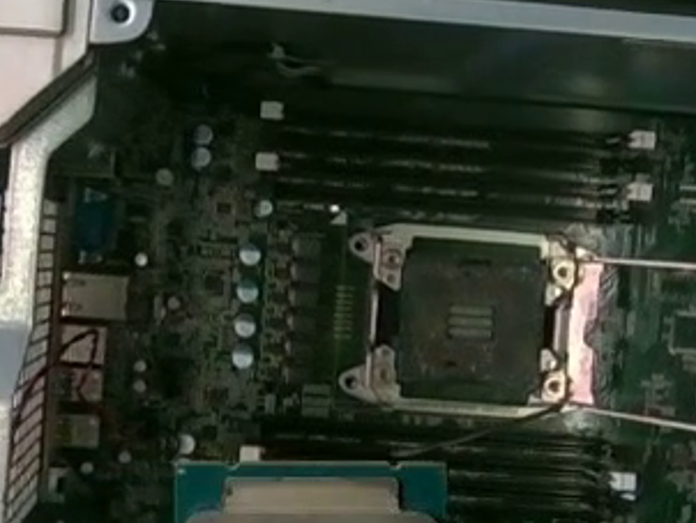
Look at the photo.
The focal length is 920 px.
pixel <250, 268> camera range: 37.1 centimeters.
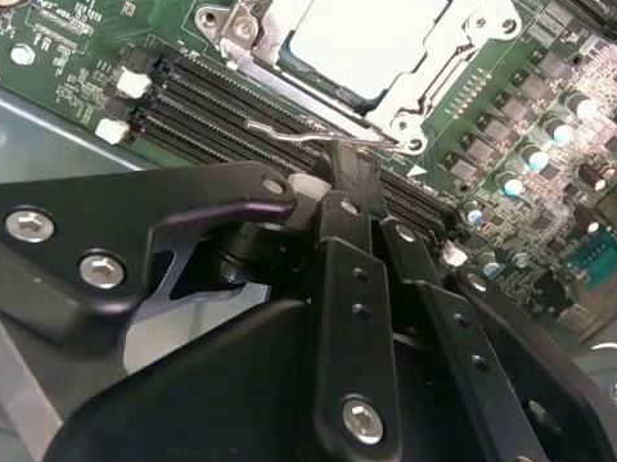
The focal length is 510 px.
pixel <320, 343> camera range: 7.7 centimeters.
